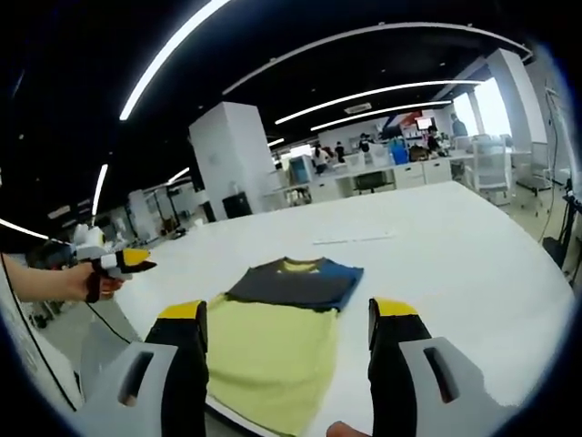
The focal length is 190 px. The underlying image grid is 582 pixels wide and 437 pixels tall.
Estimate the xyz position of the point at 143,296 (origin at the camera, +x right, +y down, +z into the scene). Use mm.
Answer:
(-593, 319, 584)

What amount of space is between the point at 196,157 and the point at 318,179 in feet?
8.011

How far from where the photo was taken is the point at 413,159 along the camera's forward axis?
6.433ft

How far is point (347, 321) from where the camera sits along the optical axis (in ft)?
0.966

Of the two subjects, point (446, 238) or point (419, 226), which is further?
point (419, 226)

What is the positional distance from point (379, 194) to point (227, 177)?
9.035ft

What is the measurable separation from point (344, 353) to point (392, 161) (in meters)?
2.546

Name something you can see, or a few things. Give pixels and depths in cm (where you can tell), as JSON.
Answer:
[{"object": "table", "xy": [455, 264]}, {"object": "white pillar", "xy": [223, 164], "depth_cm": 316.2}]

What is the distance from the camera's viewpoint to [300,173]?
2.659 m

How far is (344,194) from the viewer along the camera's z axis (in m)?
2.740

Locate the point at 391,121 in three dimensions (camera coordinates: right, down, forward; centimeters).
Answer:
(363.3, -339.5, 536.5)

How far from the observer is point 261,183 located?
3400 mm

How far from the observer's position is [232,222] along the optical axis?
1.490 metres

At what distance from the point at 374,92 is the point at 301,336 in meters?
5.648

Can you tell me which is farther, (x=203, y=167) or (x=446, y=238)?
(x=203, y=167)

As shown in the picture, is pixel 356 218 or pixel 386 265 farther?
pixel 356 218

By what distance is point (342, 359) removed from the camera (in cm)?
22.2

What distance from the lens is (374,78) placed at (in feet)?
11.278
